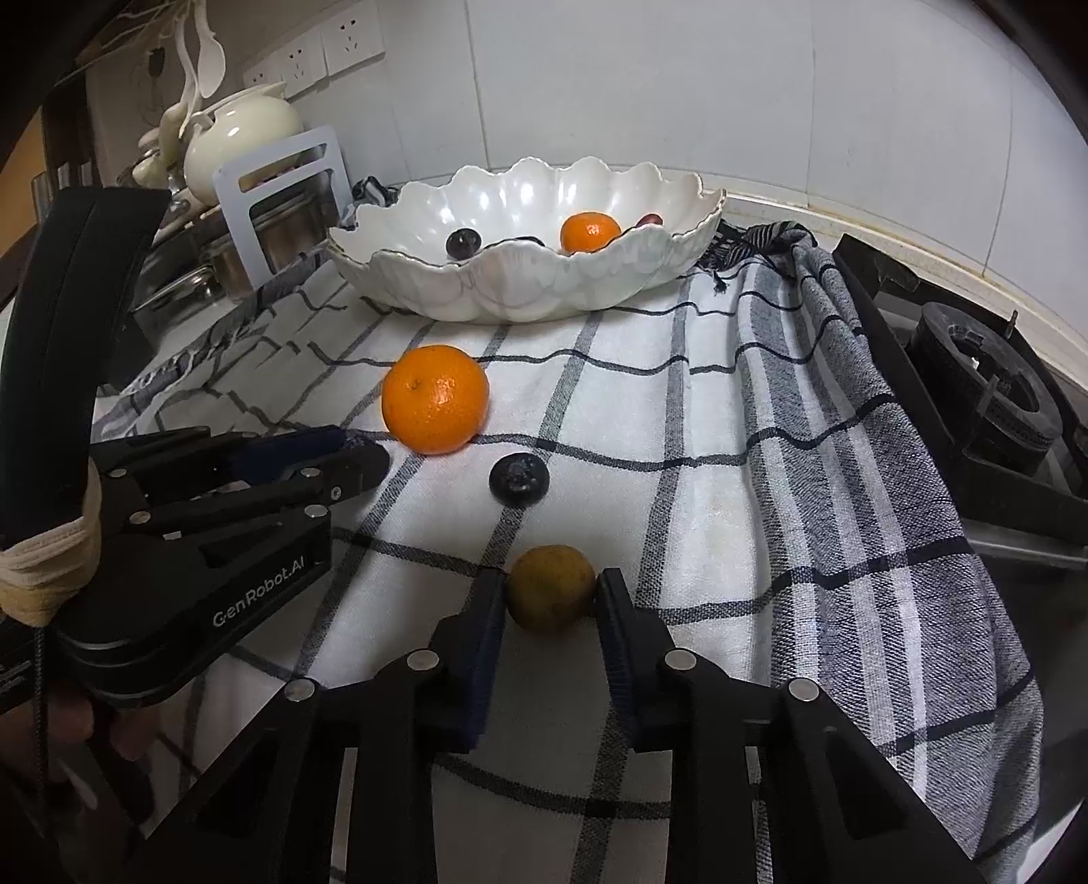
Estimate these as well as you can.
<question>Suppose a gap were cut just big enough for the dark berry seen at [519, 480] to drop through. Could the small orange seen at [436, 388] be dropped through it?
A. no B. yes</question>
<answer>A</answer>
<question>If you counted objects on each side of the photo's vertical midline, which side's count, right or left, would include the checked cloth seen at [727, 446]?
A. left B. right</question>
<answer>B</answer>
